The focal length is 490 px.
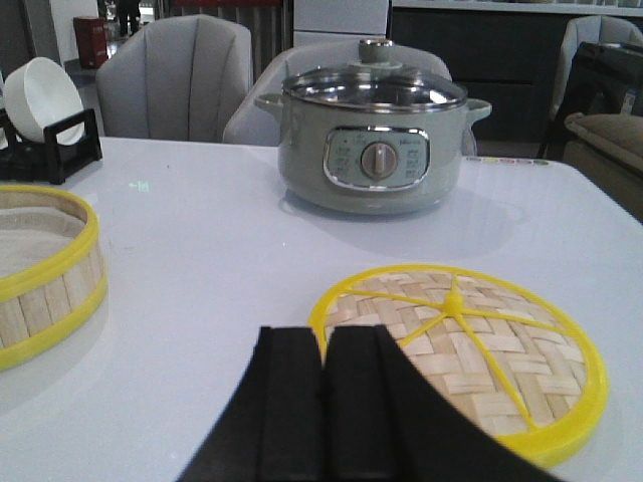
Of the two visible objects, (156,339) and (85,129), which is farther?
(85,129)

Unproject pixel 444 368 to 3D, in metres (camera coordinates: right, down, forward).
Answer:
(0.084, 0.092, 0.331)

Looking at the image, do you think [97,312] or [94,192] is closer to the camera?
[97,312]

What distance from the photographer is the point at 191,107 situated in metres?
1.500

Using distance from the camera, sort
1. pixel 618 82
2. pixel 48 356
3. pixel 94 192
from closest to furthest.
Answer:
pixel 48 356 < pixel 94 192 < pixel 618 82

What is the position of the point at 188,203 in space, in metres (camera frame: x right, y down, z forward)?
(-0.168, -0.034, 0.641)

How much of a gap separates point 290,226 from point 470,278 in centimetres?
22.5

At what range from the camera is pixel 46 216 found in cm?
49.7

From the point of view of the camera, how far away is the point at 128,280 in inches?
18.58

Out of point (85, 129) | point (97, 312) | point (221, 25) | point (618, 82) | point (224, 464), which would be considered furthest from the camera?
point (618, 82)

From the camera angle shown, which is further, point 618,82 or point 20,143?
point 618,82

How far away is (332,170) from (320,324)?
22.8cm

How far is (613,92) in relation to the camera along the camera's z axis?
174.1 cm

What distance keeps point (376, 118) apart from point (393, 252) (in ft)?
0.483

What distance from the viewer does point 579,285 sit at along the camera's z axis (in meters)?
0.495

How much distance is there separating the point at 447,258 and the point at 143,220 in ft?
1.164

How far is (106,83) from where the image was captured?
1437mm

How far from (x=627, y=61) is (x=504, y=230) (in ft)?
4.795

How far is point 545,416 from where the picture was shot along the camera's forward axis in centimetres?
31.0

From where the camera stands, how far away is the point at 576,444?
30.4 centimetres

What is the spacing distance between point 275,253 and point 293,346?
42.5 centimetres

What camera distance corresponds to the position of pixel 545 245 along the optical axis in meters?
0.572

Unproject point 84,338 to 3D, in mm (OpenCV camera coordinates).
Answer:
(-185, 87, 395)
